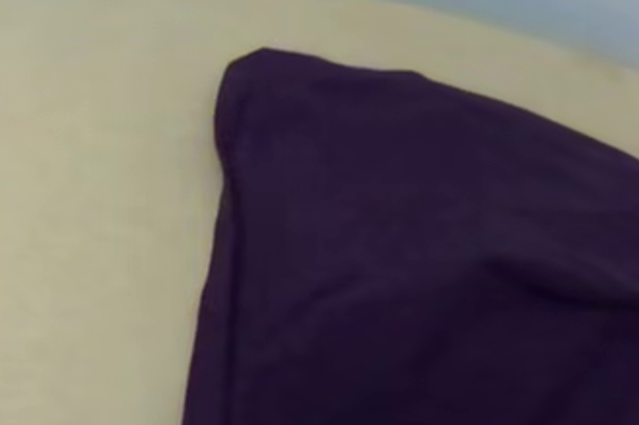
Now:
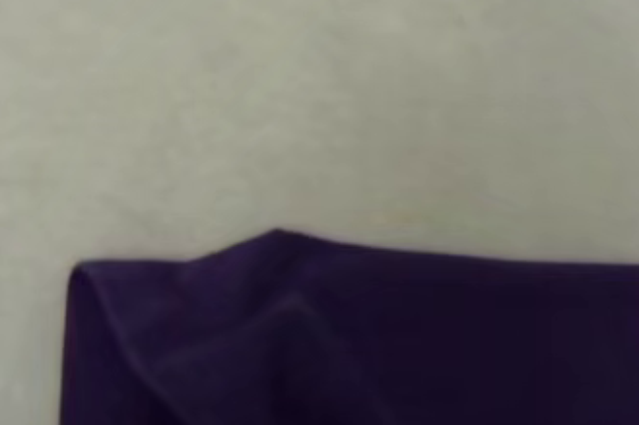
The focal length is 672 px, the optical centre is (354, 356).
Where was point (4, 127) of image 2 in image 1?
[178, 121]
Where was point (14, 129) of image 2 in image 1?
[183, 122]
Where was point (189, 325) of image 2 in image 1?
[263, 187]
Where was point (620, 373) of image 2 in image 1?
[459, 205]
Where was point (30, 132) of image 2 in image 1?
[190, 123]
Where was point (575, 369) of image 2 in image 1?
[434, 203]
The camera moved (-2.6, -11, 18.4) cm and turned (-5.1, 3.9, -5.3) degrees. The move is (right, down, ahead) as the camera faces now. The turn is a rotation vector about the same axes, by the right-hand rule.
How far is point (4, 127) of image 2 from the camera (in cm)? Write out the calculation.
Same point in image 1: (178, 121)
Lens distortion: too large to triangulate
Depth by eye ≈ 12.4 cm
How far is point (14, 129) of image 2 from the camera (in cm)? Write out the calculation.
Same point in image 1: (183, 122)
Lens distortion: too large to triangulate
Depth by eye ≈ 12.4 cm
